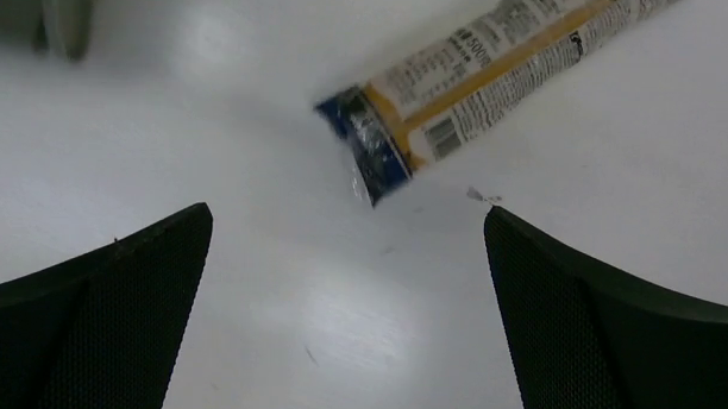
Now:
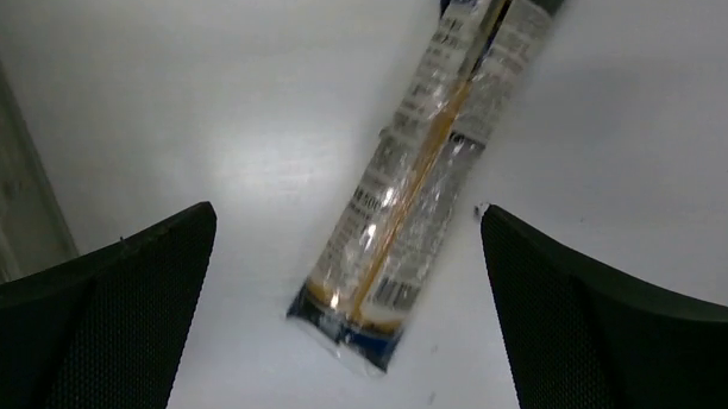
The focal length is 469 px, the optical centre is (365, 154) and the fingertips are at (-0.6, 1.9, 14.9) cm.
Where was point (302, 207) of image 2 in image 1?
[389, 19]
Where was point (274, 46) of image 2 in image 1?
out of view
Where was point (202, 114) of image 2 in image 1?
out of view
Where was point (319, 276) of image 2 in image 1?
[383, 84]
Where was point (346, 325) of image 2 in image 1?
[389, 142]
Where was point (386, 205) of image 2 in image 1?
[489, 56]
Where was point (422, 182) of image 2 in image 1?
[533, 55]
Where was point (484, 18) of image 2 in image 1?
out of view
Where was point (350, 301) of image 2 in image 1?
[403, 122]
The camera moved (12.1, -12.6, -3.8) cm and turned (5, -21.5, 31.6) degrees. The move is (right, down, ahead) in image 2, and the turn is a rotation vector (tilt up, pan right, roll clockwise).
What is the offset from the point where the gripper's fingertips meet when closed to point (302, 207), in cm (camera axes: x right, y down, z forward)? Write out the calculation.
In image 1: (389, 19)
Lens distortion: small
Corrected for the turn = (389, 19) rotated by (-5, 21.5, -31.6) degrees = (496, 13)
Parallax in x = 496 - 302 = 194 px
Pixels from centre = 496 - 365 = 131 px
Depth = (focal length * move right - pixels from centre * move ahead) / parallax = (469 * 12.1 - 131 * (-3.8)) / 194 = (5674.9 - (-497.8)) / 194 = 6172.7 / 194 = 31.8 cm
Right of the camera = (x - centre x) * depth / focal length = (302 - 365) * 31.8 / 469 = -4.3 cm
Down from the camera = (y - centre y) * depth / focal length = (207 - 154) * 31.8 / 469 = 3.6 cm
From the fingertips = (right, down, depth) - fingertips = (-4.3, 3.6, 31.8) - (-0.6, 1.9, 14.9) = (-3.7, 1.7, 16.9) cm
Between the fingers? no
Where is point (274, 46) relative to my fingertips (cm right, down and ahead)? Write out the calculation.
In image 1: out of view, so can't triangulate
Depth ≈ 32.0 cm
Right of the camera = (x - centre x) * depth / focal length = (274 - 365) * 32.0 / 469 = -6.2 cm
Down from the camera = (y - centre y) * depth / focal length = (46 - 154) * 32.0 / 469 = -7.4 cm
From the fingertips = (right, down, depth) - fingertips = (-6.2, -7.4, 32.0) - (-0.6, 1.9, 14.9) = (-5.6, -9.3, 17.1) cm
Between the fingers? no
